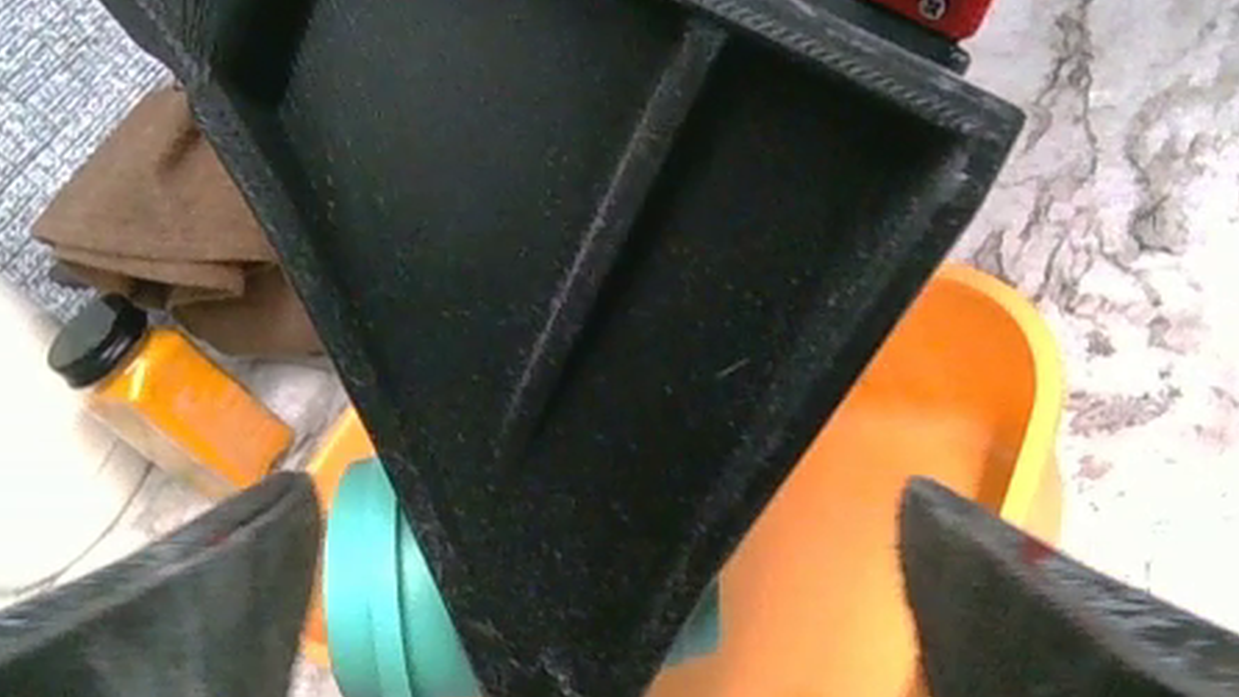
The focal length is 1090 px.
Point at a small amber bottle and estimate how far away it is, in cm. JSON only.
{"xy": [162, 392], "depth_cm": 46.2}
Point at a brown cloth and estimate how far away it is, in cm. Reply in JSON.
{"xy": [151, 223], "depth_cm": 42.3}
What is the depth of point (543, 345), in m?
0.099
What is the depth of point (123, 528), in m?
0.547
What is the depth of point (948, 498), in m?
0.132
